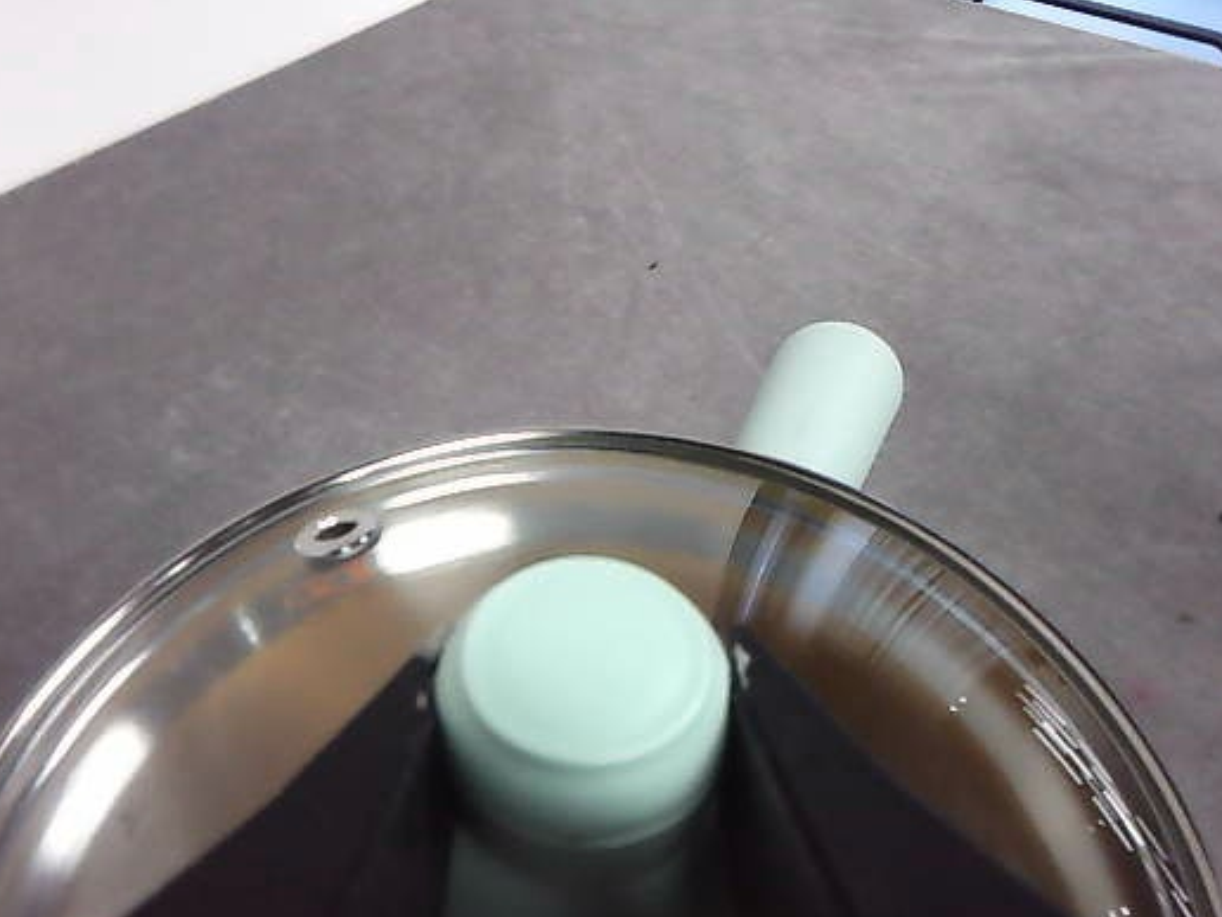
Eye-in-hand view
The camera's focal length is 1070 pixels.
In the camera image, the lid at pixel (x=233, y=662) is absent from which side of the mint-green knob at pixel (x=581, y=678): left or right?
right
Which is horizontally closer to the image's left edge, the mint-green knob or the lid?
the lid
